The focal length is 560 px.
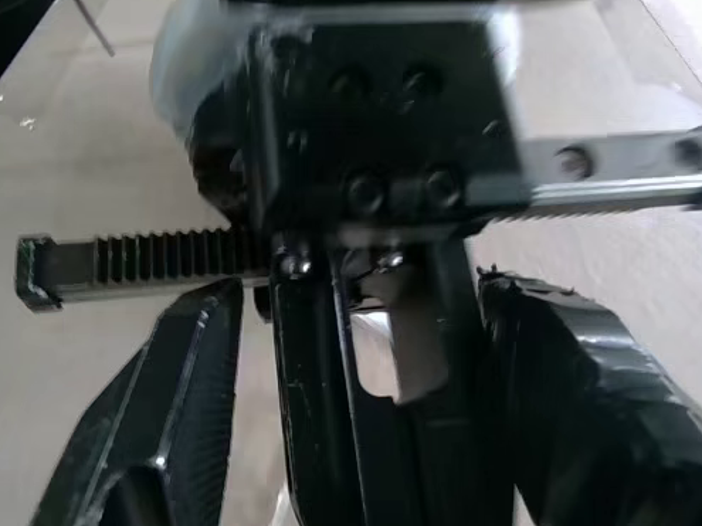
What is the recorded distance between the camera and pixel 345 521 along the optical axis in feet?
0.25

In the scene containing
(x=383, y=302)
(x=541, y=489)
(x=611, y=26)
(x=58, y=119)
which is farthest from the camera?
(x=611, y=26)

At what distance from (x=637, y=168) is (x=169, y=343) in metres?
0.08

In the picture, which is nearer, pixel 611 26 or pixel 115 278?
pixel 115 278

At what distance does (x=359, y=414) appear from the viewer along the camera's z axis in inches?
3.18

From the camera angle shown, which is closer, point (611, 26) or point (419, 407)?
point (419, 407)

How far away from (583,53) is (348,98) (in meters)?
0.30

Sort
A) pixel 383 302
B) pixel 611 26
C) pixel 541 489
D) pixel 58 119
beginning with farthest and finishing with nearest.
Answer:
pixel 611 26 > pixel 58 119 > pixel 383 302 > pixel 541 489

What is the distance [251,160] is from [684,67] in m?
0.33

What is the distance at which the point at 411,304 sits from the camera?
0.320ft

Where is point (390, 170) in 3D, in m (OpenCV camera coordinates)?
(0.005, -0.013, 0.079)

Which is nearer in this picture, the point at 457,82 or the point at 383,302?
the point at 457,82

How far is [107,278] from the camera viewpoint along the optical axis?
9.7 cm

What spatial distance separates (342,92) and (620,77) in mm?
286

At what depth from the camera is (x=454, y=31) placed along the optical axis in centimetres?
8.4

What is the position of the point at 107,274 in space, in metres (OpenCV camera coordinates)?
(-0.043, 0.002, 0.097)

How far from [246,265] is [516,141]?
0.05m

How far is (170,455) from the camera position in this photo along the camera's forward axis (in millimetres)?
60

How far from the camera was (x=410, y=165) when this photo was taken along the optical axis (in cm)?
7.9

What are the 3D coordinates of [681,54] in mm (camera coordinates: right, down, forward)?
(187, -119, 330)

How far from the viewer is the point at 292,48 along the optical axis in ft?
0.26

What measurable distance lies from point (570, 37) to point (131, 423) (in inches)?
13.74

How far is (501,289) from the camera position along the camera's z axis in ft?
0.30
